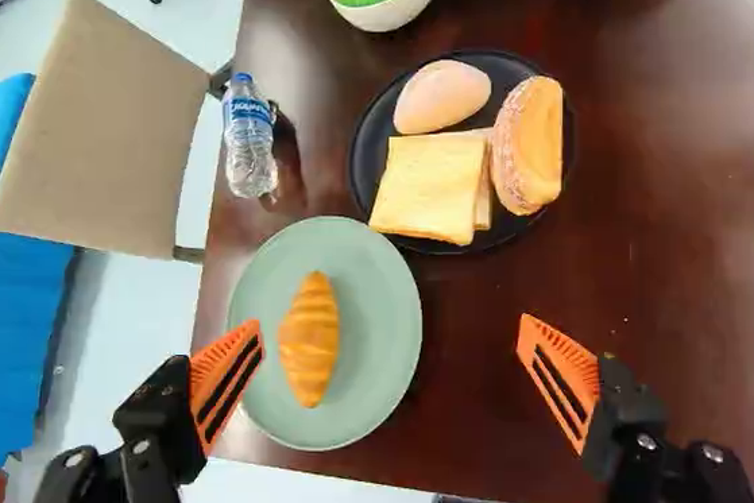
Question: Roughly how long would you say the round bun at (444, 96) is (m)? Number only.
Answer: 0.110

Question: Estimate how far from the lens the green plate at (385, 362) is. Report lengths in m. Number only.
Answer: 0.339

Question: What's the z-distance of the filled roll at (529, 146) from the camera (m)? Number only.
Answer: 0.294

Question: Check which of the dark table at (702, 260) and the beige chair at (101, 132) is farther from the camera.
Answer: beige chair

